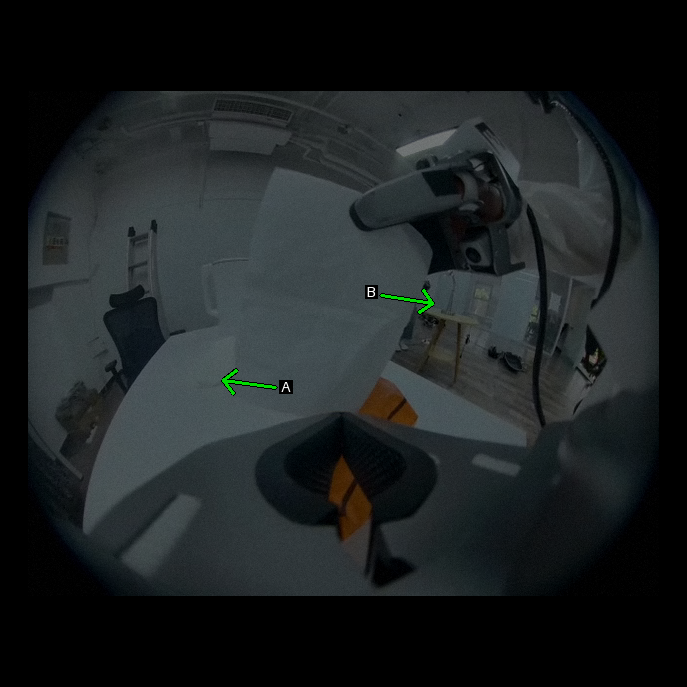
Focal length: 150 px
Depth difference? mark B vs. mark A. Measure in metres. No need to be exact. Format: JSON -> {"estimate_m": 4.2}
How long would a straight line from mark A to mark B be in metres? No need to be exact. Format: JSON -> {"estimate_m": 5.5}
